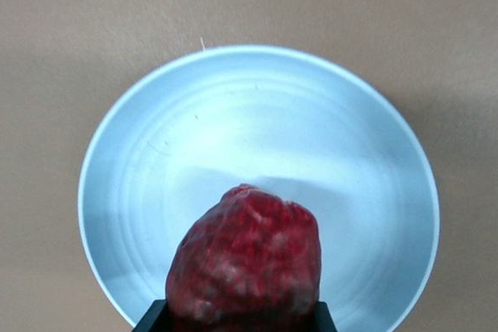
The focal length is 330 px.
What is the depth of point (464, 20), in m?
0.164
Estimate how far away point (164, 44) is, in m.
0.181
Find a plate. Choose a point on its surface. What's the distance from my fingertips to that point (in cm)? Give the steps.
Where the fingertips would meet: at (239, 327), depth ≈ 16.4 cm
Plate: at (273, 118), depth ≈ 17.9 cm
Forward = object depth - fingertip depth = 17.9 - 16.4 = 1.5 cm
Right of the fingertips ≈ 1.7 cm
Down from the fingertips ≈ -10.7 cm
Distance = sqrt(forward^2 + right^2 + down^2) = sqrt(1.5^2 + 1.7^2 + (-10.7)^2) = 10.9 cm
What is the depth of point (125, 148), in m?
0.182
